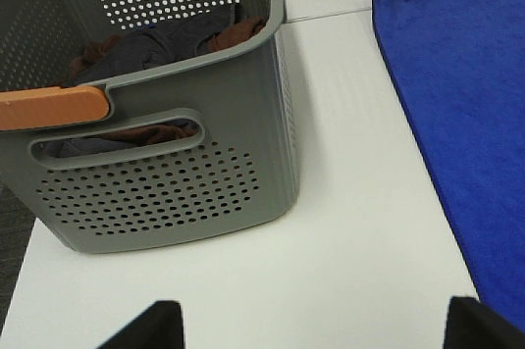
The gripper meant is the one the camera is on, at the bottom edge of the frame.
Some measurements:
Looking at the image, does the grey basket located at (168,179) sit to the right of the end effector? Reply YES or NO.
NO

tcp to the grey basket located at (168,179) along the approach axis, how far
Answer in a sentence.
For the fingertips to be even with the grey basket located at (168,179), the arm must advance 10.3 in.

